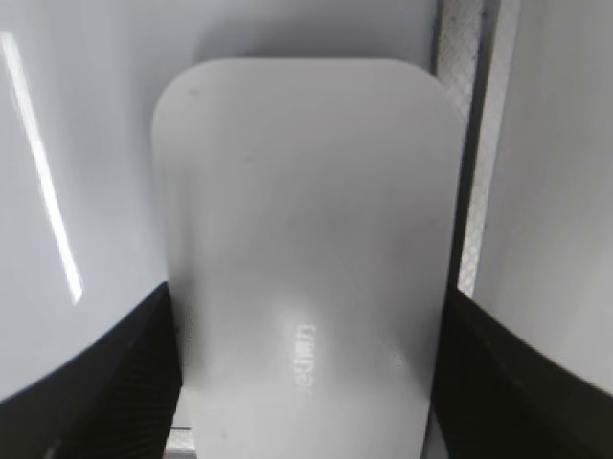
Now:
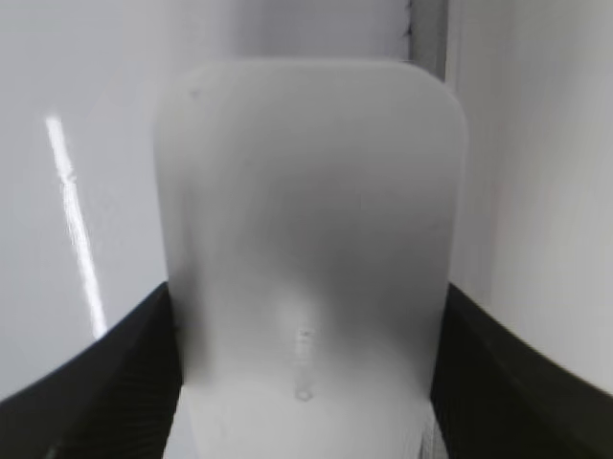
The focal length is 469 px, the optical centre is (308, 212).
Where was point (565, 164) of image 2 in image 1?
out of view
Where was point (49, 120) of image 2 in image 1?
out of view
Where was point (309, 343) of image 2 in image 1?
moved
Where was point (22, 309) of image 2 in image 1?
out of view
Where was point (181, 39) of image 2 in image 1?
out of view
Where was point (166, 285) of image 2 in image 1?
on the gripper
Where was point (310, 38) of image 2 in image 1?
out of view
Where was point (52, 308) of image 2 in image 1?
out of view
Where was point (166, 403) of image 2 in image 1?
on the gripper
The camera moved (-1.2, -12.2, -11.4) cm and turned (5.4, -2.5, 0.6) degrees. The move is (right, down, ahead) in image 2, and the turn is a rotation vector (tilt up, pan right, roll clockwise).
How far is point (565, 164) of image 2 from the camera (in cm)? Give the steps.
Same point in image 1: out of view, so can't triangulate
Depth by eye ≈ 18.7 cm
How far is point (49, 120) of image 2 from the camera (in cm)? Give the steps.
Same point in image 1: out of view, so can't triangulate
Depth by eye ≈ 19.5 cm
